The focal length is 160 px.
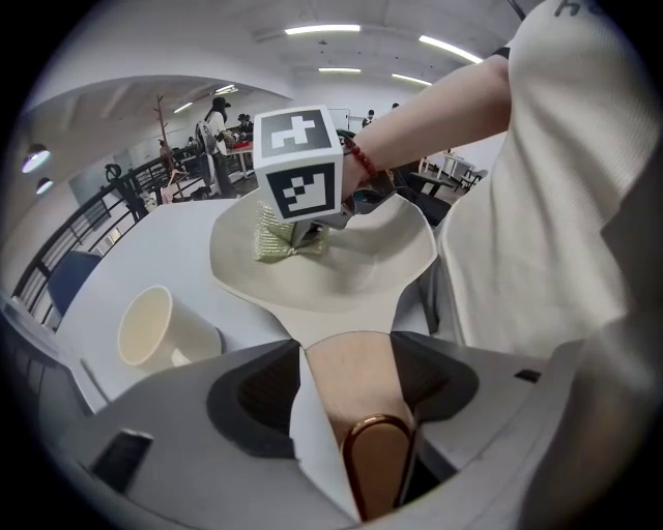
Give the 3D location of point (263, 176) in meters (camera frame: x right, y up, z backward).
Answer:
(-0.057, 0.060, -0.097)

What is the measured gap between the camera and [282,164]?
0.315 feet

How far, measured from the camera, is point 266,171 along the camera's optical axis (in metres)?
0.096

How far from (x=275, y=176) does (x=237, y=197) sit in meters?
2.705

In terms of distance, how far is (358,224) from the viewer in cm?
32.1

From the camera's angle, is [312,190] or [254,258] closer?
[312,190]

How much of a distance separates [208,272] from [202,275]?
0.043 feet

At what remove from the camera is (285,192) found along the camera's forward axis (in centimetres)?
11.5

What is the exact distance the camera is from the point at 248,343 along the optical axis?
16.6 centimetres

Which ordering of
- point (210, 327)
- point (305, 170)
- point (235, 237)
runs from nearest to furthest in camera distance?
point (305, 170) < point (210, 327) < point (235, 237)

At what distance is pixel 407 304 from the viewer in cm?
22.1

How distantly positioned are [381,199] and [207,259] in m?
0.341

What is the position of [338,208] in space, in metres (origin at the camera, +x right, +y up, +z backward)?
(-0.004, 0.051, -0.151)

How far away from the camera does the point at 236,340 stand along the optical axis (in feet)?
0.544

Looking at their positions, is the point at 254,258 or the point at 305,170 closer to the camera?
the point at 305,170

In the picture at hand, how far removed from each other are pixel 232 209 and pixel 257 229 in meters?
0.053

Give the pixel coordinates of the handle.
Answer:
[356,383]

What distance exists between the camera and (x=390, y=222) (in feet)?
0.900
